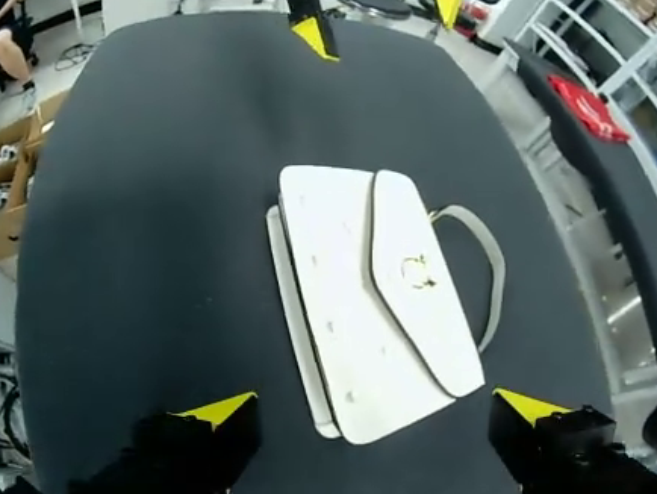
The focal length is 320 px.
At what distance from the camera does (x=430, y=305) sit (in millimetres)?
224

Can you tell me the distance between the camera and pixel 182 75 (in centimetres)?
34.4

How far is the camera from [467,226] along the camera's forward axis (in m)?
0.347

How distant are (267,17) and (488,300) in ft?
1.881

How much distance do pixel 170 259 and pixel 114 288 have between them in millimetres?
55

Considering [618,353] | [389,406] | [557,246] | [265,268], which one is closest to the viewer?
[389,406]

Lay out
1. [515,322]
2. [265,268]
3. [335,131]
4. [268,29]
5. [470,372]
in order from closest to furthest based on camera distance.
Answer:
[470,372] < [265,268] < [515,322] < [335,131] < [268,29]

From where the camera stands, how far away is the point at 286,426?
0.207 metres

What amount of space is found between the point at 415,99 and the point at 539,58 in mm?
1031

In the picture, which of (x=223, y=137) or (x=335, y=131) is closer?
(x=223, y=137)

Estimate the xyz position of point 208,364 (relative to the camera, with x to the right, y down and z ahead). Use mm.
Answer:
(-91, 83, 214)

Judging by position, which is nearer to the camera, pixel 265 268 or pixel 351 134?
pixel 265 268

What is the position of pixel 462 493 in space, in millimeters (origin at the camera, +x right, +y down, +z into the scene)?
(114, 221, 206)

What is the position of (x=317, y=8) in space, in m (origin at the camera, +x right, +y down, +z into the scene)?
(-0.016, -0.185, 0.198)

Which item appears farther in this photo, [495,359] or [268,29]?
[268,29]

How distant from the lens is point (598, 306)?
4.266 ft

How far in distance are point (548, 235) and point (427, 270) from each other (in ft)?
0.976

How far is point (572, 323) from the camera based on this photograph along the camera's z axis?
33.5cm

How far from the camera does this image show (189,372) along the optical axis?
207 millimetres

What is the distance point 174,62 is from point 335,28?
301 mm

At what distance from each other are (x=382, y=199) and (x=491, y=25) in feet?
11.500

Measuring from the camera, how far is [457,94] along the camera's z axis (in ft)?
1.620

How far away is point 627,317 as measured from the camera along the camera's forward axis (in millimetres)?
1406
